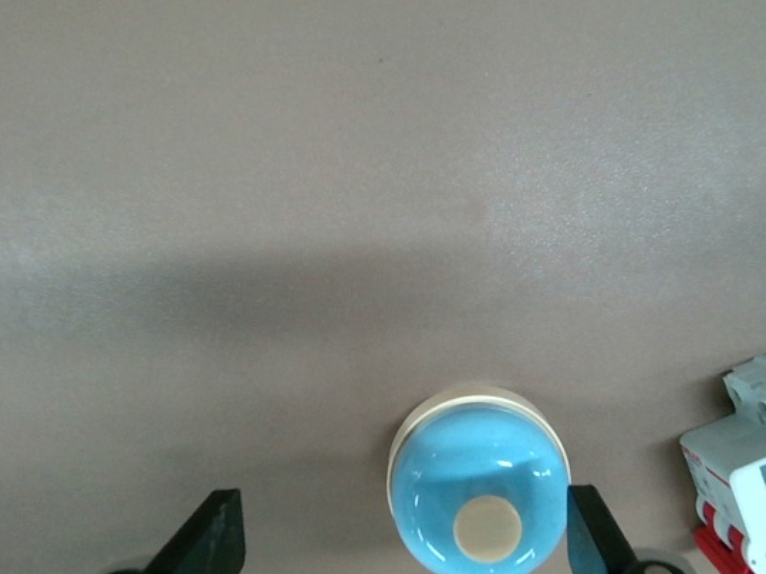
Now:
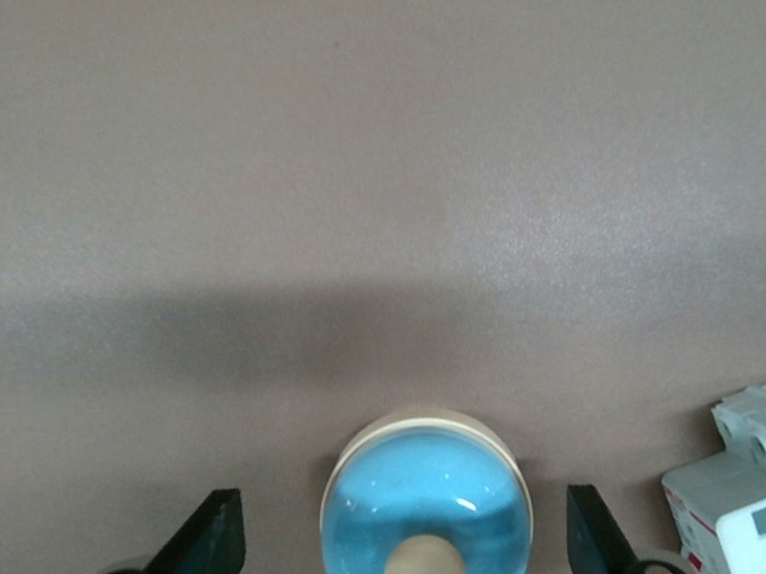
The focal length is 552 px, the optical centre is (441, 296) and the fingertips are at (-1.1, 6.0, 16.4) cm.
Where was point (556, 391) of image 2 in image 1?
[586, 366]
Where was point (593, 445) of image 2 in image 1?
[619, 412]
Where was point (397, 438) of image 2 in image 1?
[452, 413]
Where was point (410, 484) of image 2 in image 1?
[469, 453]
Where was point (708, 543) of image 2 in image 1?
[722, 493]
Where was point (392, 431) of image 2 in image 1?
[447, 407]
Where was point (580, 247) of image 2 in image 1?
[606, 238]
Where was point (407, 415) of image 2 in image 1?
[457, 393]
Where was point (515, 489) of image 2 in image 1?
[555, 453]
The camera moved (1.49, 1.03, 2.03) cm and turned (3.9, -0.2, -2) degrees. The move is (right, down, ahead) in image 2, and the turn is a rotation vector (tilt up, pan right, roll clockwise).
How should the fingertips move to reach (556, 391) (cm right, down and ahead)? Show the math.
Match in image 1: (586, 366)
Lens distortion: small
Without the rotation = (586, 366) rotated by (-3.9, 0.2, 2) degrees = (587, 410)
Shift in x = 587 - 556 = 31 px
Pixels from centre = 587 - 441 = 146 px
Depth = (focal length · move right - pixels from centre · move ahead) / shift = (552 · 1.49 - 146 · 2.03) / 31 = (822.48 - 296.38) / 31 = 526.1 / 31 = 17.0 cm
Right of the camera = (x - centre x) · depth / focal length = (556 - 441) · 17.0 / 552 = 3.5 cm
Down from the camera = (y - centre y) · depth / focal length = (391 - 296) · 17.0 / 552 = 2.9 cm
From the fingertips = (right, down, depth) - fingertips = (3.5, 2.9, 17.0) - (-1.1, 6.0, 16.4) = (4.6, -3.1, 0.6) cm
If I closed now, would that point be between the fingertips? no
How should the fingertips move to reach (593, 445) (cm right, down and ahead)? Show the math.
Match in image 1: (619, 412)
Lens distortion: small
Without the rotation = (619, 412) rotated by (-3.9, 0.2, 2) degrees = (619, 458)
Shift in x = 619 - 593 = 26 px
Pixels from centre = 619 - 441 = 178 px
Depth = (focal length · move right - pixels from centre · move ahead) / shift = (552 · 1.49 - 178 · 2.03) / 26 = (822.48 - 361.34) / 26 = 461.14 / 26 = 17.7 cm
Right of the camera = (x - centre x) · depth / focal length = (593 - 441) · 17.7 / 552 = 4.9 cm
Down from the camera = (y - centre y) · depth / focal length = (445 - 296) · 17.7 / 552 = 4.8 cm
From the fingertips = (right, down, depth) - fingertips = (4.9, 4.8, 17.7) - (-1.1, 6.0, 16.4) = (6.0, -1.2, 1.3) cm
If I closed now, would that point be between the fingertips? no
